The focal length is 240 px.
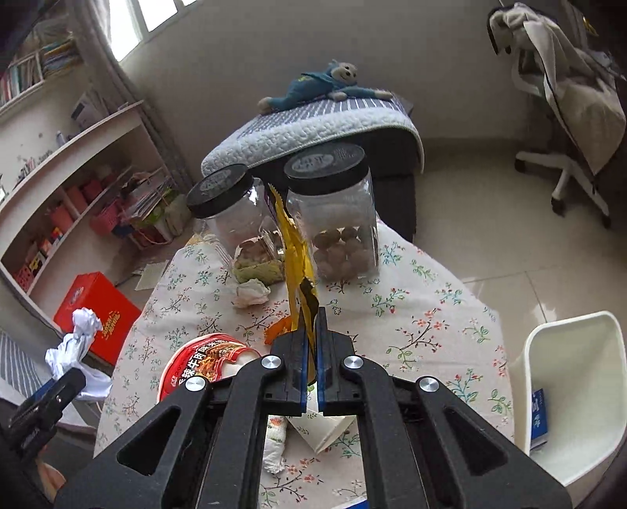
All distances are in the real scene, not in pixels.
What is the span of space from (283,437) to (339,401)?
0.18m

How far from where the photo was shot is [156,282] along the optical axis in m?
0.92

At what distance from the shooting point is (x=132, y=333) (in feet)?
1.20

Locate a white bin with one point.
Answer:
(568,391)

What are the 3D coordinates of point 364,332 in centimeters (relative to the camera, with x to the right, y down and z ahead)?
(5.9, 8.9, 26.9)

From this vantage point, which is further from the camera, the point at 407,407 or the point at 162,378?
the point at 162,378

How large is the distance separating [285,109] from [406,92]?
1.863 ft

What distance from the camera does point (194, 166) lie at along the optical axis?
3.950ft

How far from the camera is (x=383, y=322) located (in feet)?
0.89

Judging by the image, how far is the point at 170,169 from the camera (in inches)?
43.54

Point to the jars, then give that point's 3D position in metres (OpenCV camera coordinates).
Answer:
(333,211), at (0.020, -0.047, 0.249)

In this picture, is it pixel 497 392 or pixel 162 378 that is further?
pixel 162 378

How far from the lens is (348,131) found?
45.2cm

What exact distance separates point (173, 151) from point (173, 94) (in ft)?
1.11

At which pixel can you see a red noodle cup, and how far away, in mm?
(203, 364), 210 mm

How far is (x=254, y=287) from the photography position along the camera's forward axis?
1.051 ft

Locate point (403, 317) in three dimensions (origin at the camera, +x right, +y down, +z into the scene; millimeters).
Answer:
(106, 73, 268)

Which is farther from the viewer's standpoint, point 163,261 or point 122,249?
point 122,249

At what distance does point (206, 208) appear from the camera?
0.26 metres

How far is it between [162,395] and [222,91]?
3.911 feet
